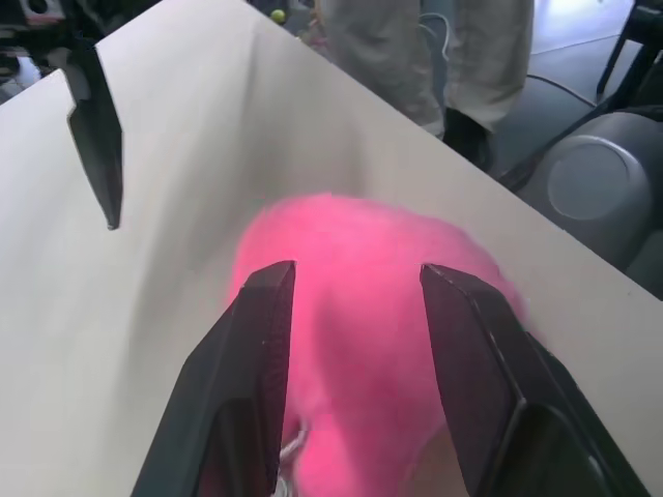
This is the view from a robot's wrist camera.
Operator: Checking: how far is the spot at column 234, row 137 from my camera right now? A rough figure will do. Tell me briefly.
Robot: 327mm.
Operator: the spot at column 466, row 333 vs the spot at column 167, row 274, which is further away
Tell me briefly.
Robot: the spot at column 167, row 274
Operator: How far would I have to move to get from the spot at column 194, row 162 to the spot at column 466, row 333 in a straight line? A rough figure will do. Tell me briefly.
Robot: Somewhere around 296mm.
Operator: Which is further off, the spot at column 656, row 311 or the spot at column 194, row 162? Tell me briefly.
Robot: The spot at column 194, row 162.
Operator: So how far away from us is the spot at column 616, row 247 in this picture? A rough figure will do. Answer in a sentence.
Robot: I'd estimate 316mm.
